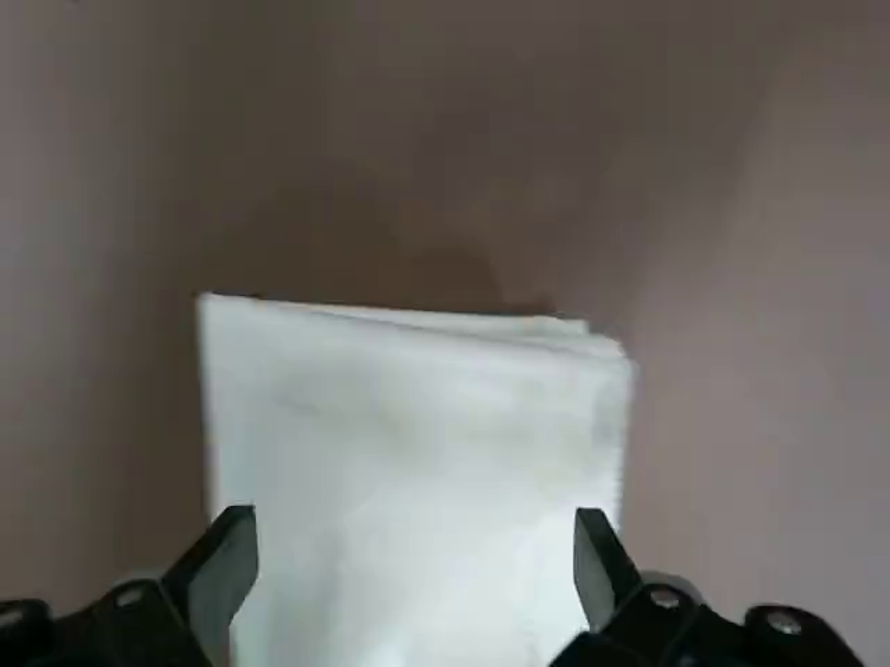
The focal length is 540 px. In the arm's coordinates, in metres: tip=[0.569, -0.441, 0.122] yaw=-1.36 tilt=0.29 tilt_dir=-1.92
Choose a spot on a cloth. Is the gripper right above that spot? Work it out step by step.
Cloth: pixel (415, 455)
Where the gripper would land: (382, 398)
Error right in the image ≈ 0.014 m
Error up in the image ≈ -0.029 m
Image right, in the arm's axes = (cos(yaw), sin(yaw)) = (cos(-1.36), sin(-1.36)) = (0.209, -0.978)
Image up, in the arm's axes = (-sin(yaw), cos(yaw)) = (0.978, 0.209)
Move = error right * image right + error up * image up = 0.014 * (0.209, -0.978) + (-0.029) * (0.978, 0.209) = (-0.025, -0.020) m
Goal = tip + move = (0.569, -0.441) + (-0.025, -0.020) = (0.544, -0.461) m
Length of the move = sqrt((-0.025)^2 + (-0.020)^2) = 0.032 m
Lined up (within 0.02 m)? 0.032 >= 0.02, so no
